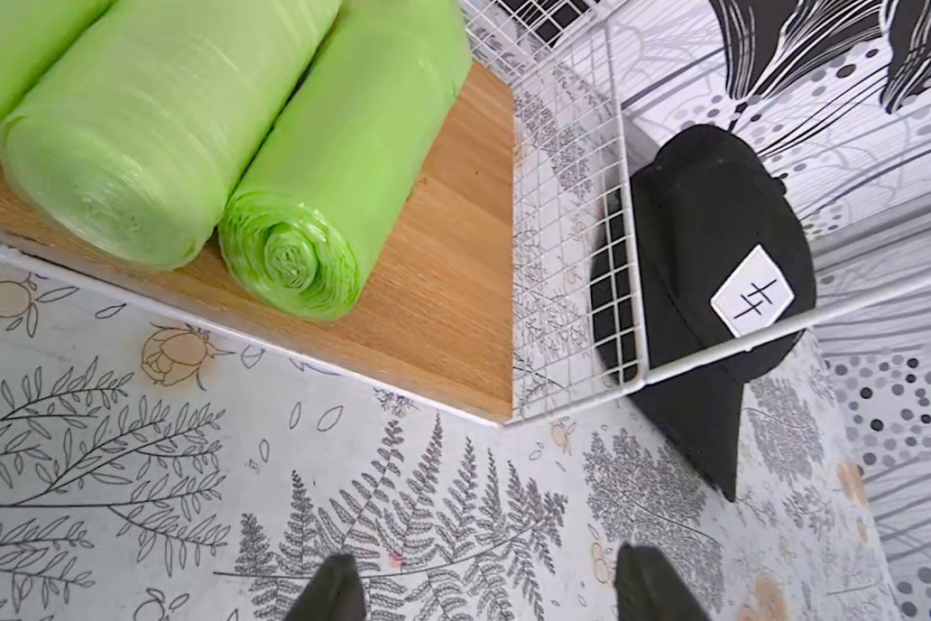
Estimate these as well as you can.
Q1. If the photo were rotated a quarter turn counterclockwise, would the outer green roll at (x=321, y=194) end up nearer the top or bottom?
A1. bottom

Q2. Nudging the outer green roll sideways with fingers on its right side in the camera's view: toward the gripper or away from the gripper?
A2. away from the gripper

